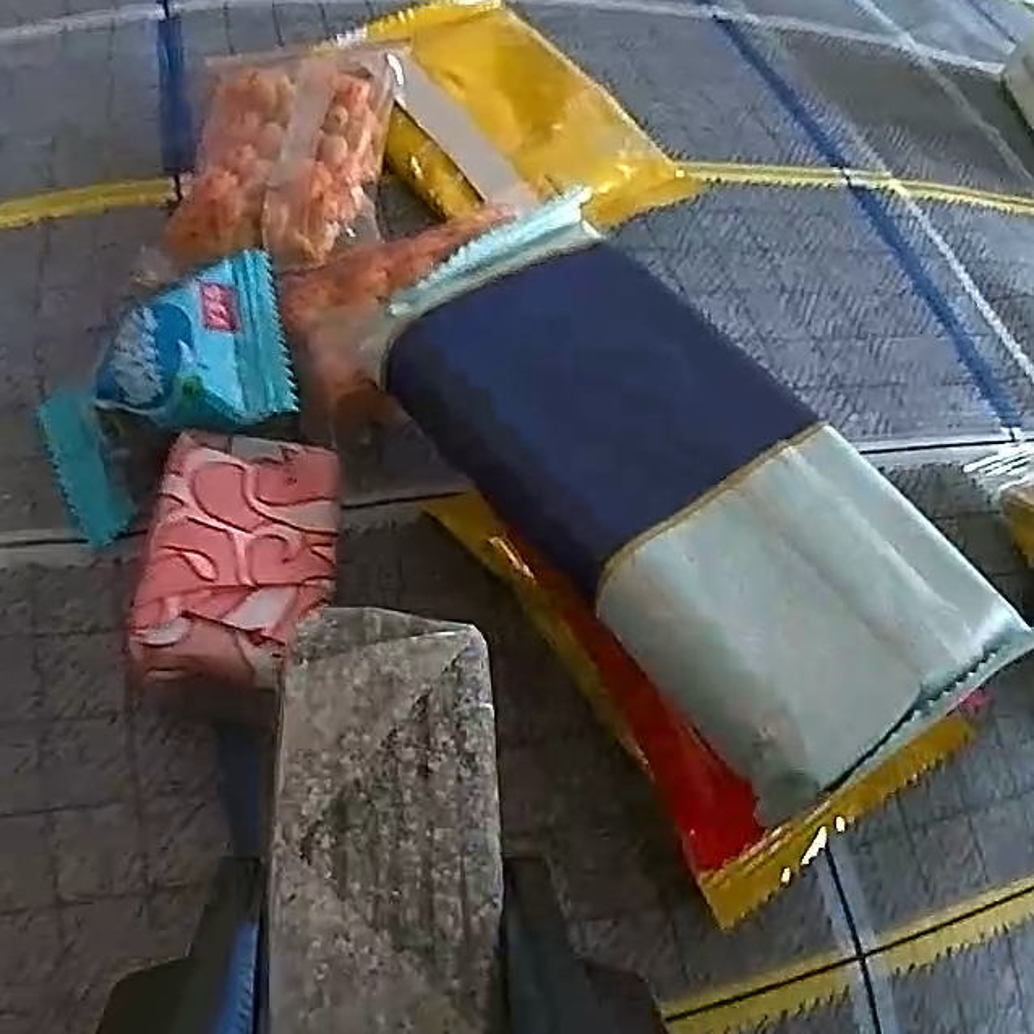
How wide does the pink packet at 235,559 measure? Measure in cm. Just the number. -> 3.3
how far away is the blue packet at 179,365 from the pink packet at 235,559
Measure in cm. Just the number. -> 4.0
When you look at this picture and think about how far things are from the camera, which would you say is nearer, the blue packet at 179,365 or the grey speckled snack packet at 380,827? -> grey speckled snack packet
